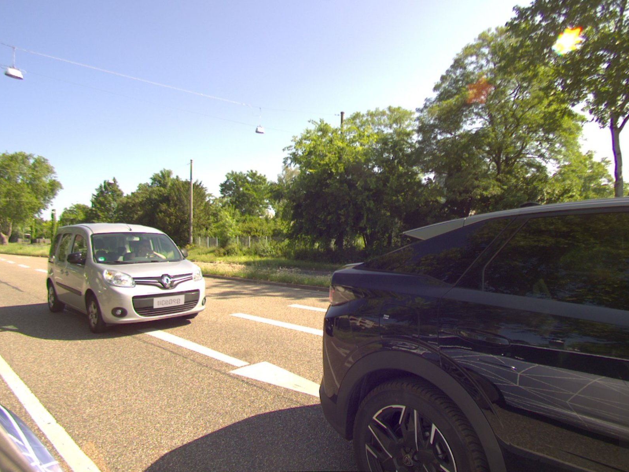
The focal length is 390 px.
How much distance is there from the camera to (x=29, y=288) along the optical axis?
12.9 m

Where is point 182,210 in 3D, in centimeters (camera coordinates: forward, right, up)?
(4962, -1649, 314)

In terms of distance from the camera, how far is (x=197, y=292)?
684 cm

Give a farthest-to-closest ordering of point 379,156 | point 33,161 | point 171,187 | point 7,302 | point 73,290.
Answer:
point 33,161
point 171,187
point 379,156
point 7,302
point 73,290

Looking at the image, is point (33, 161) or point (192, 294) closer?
point (192, 294)

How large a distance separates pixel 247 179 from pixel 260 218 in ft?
29.4

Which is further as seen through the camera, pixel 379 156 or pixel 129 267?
pixel 379 156

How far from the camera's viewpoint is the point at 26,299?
10.5 meters

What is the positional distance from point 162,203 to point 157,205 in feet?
2.42

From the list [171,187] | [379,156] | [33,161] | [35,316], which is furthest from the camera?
[33,161]

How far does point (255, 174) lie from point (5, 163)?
1944 inches

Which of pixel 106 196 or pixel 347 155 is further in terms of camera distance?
pixel 106 196

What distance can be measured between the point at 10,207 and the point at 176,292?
86.4m

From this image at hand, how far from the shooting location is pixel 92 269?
6455 millimetres

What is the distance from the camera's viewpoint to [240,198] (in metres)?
60.9

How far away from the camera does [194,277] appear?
726 centimetres

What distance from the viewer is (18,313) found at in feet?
27.4

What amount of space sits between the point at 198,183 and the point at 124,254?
4827cm

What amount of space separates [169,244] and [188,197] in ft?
147

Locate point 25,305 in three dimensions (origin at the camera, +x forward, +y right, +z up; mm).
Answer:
(9333, -6670, -1554)

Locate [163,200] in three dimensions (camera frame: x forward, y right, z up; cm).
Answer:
(5304, -2011, 458)

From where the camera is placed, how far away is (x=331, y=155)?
22666 millimetres

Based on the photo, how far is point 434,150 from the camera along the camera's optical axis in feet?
60.4
